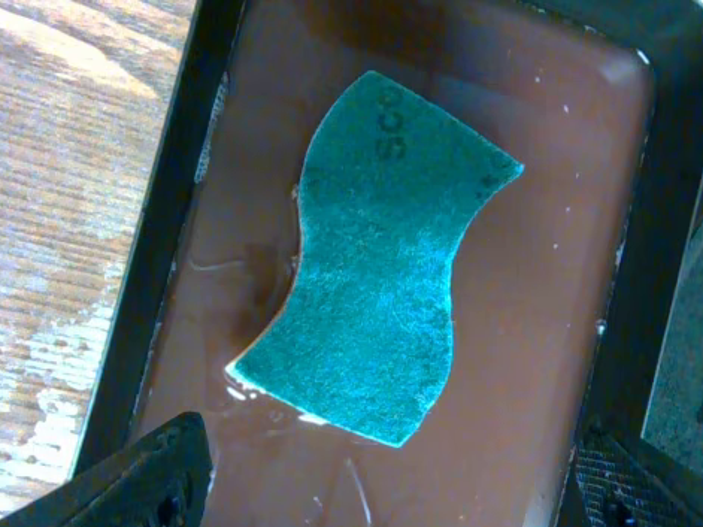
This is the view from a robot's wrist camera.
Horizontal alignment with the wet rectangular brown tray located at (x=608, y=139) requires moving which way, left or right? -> Right
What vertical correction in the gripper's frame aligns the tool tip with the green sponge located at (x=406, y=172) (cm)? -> 2.9 centimeters up
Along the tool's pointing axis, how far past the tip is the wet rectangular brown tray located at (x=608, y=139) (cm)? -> 14.1 centimeters
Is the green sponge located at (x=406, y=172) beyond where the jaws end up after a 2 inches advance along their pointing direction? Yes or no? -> Yes
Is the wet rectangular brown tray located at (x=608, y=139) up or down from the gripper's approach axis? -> Up
